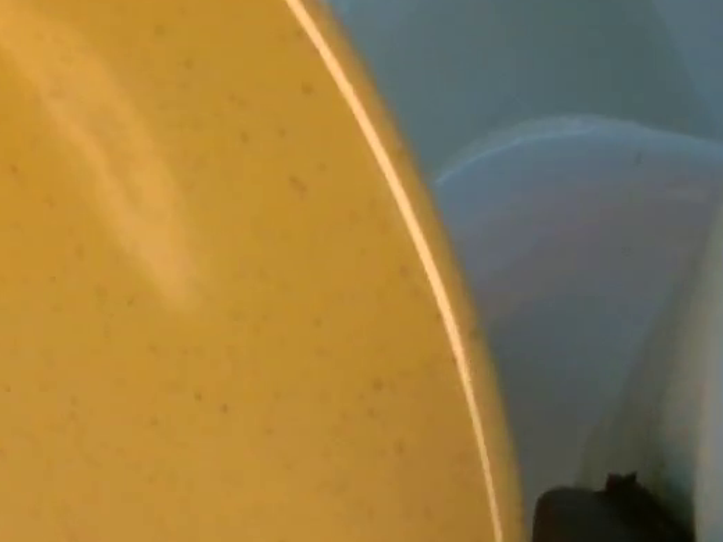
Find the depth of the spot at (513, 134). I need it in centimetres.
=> 27.7 cm
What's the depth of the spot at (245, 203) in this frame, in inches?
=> 4.8 in
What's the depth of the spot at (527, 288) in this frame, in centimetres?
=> 25.3 cm
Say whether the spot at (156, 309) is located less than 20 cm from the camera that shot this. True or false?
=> true
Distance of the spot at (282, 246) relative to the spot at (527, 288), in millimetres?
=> 137 mm
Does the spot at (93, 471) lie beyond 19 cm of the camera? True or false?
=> false
